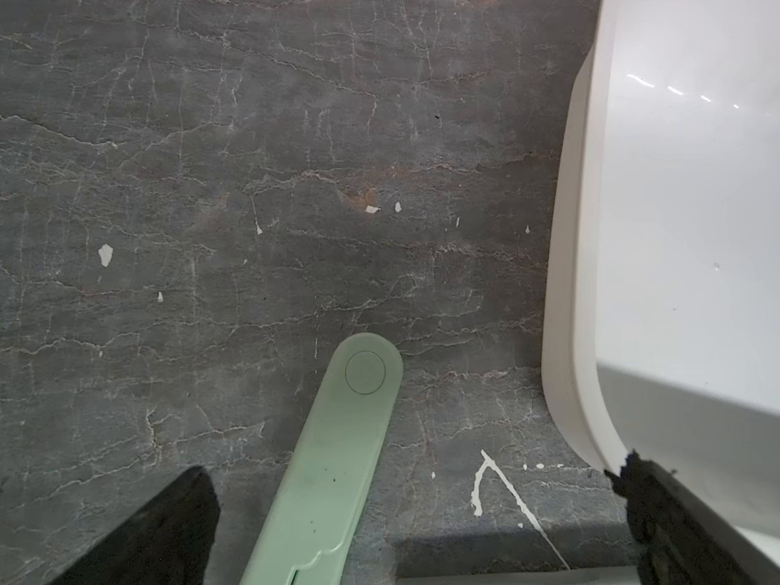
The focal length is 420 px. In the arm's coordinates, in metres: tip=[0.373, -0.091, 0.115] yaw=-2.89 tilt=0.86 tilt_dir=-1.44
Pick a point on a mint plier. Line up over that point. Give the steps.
Mint plier: pixel (337, 487)
Spot straight below the gripper: (392, 469)
Gap right in the picture ≈ -0.023 m
Gap up in the picture ≈ -0.004 m
Picture right, in the arm's axes = (cos(yaw), sin(yaw)) = (cos(-2.89), sin(-2.89)) = (-0.969, -0.249)
Picture up, in the arm's axes = (-sin(yaw), cos(yaw)) = (0.249, -0.969)
Move = gap right × picture right + gap up × picture up = -0.023 × (-0.969, -0.249) + (-0.004) × (0.249, -0.969) = (0.021, 0.010) m
New position = tip + move = (0.373, -0.091) + (0.021, 0.010) = (0.394, -0.081) m
Length of the move = √(0.021² + 0.010²) = 0.023 m
Already lined up (within 0.02 m)? 0.023 ≥ 0.02, so no
